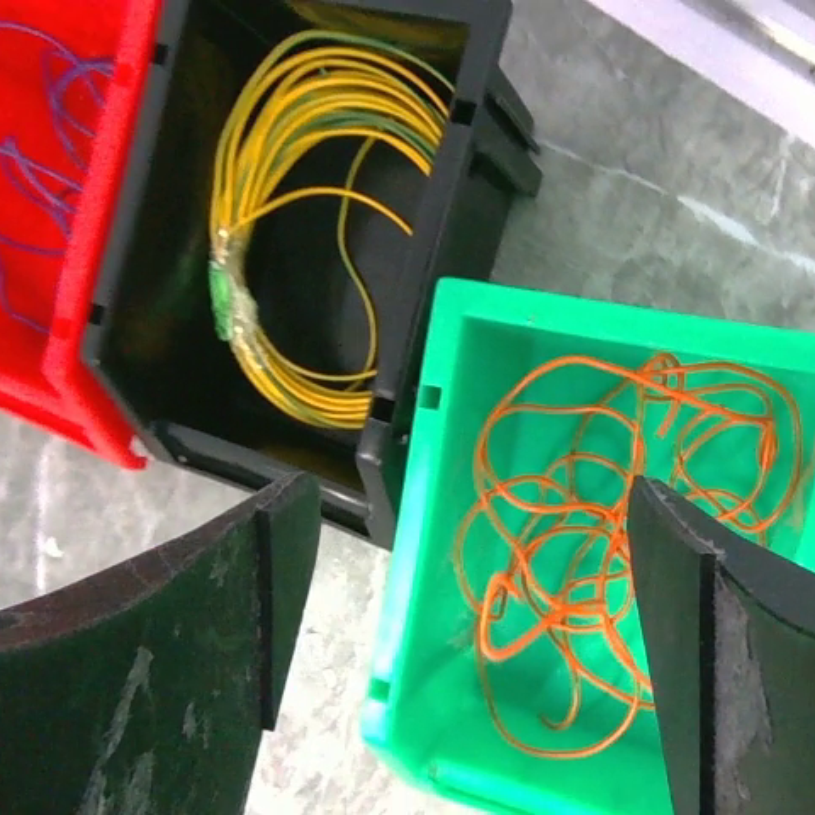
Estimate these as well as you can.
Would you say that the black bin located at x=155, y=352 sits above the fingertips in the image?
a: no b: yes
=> b
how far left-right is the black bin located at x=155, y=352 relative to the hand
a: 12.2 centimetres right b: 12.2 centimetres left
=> b
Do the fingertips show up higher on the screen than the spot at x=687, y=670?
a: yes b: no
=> a
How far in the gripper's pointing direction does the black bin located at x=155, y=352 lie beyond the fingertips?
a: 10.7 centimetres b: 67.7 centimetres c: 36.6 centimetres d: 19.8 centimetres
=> a
